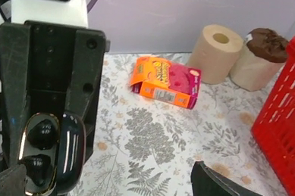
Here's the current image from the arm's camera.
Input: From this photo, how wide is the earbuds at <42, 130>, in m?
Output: 0.018m or so.
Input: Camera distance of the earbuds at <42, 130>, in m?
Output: Looks like 0.184m.
